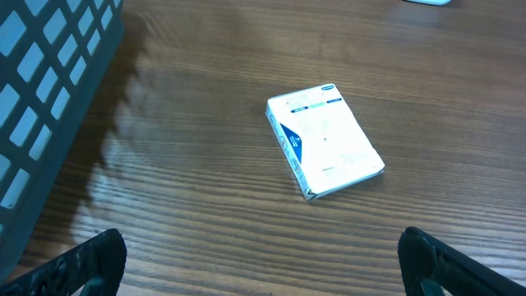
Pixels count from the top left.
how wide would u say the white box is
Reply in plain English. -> It's about 80 mm across.
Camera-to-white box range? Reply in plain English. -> Estimated at 249 mm.
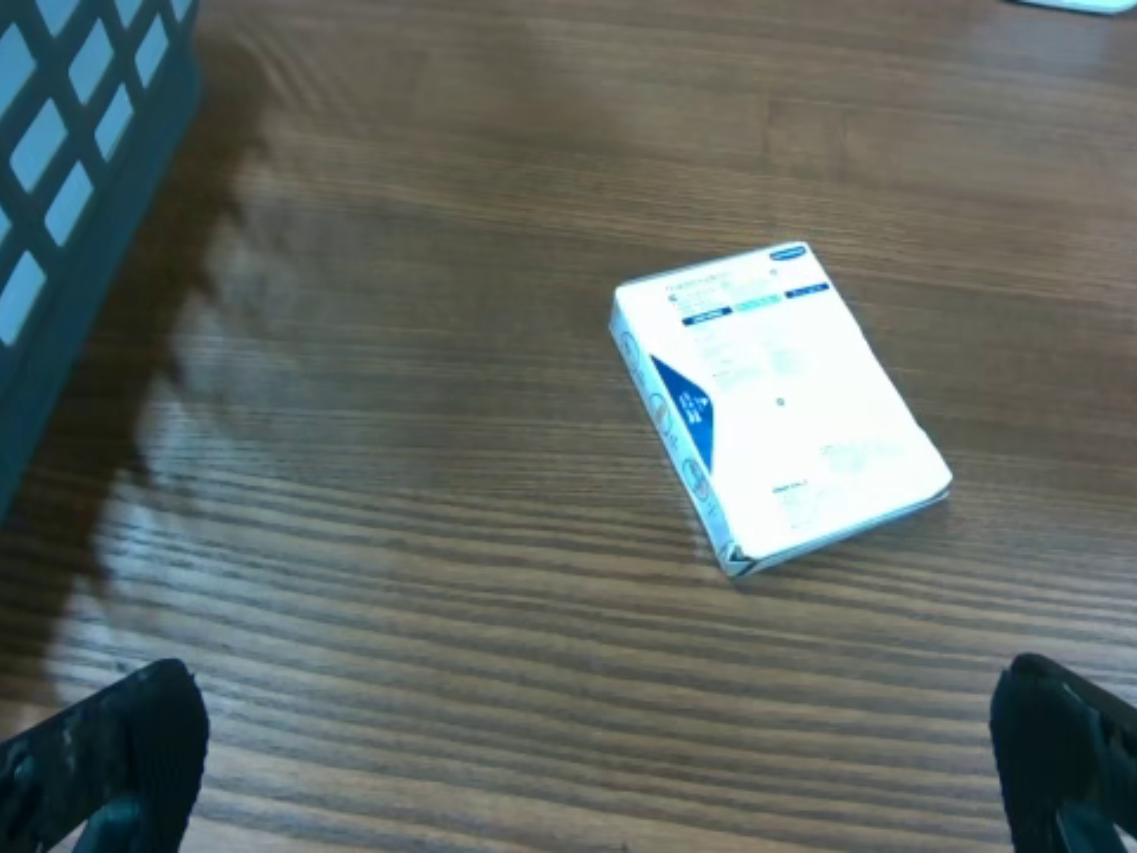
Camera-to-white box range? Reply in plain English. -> Estimated at 249 mm.
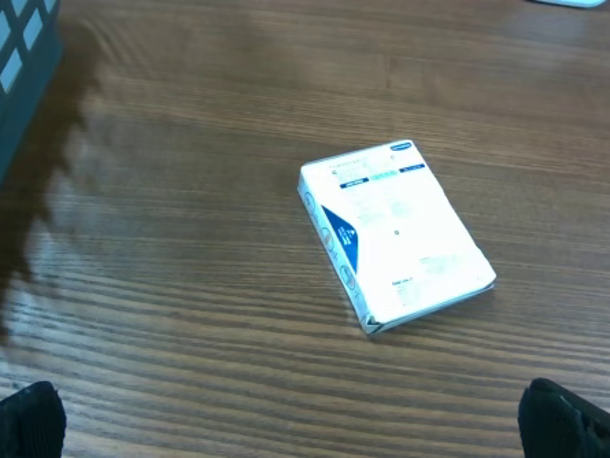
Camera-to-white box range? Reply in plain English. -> Estimated at 249 mm.
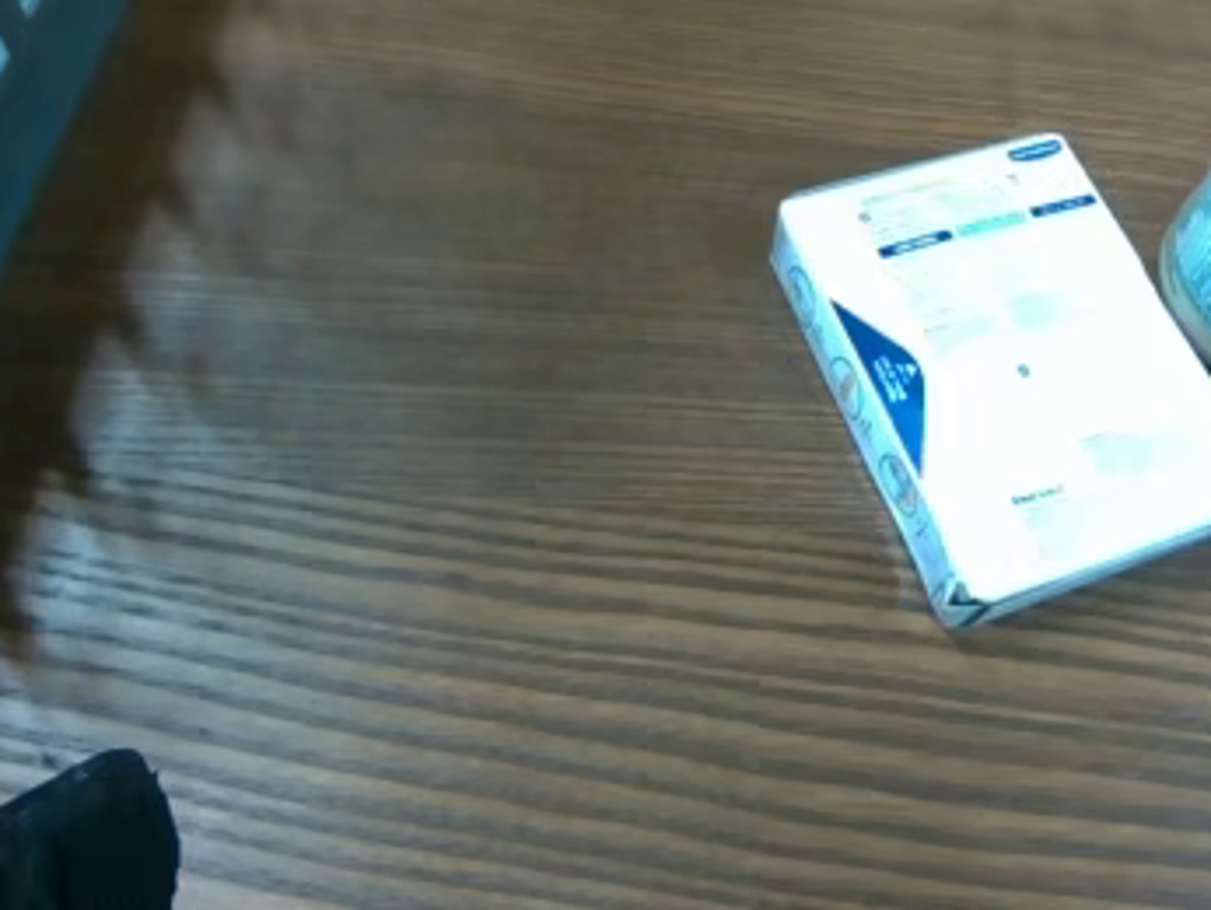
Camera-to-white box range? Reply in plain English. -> Estimated at 249 mm.
